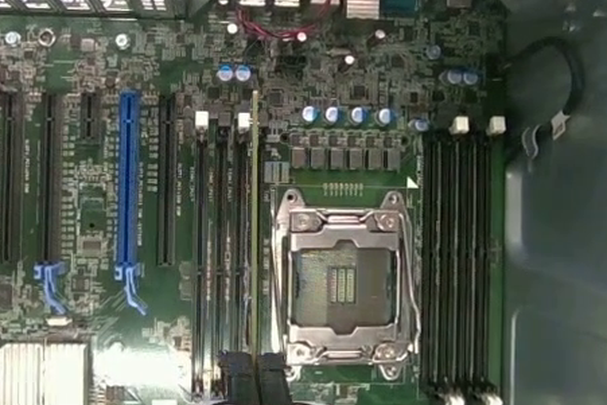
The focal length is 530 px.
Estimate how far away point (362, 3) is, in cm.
26.3
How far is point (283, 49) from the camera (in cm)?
28.7
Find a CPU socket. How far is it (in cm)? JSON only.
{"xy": [343, 307], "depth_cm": 28.5}
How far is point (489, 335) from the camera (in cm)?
29.0
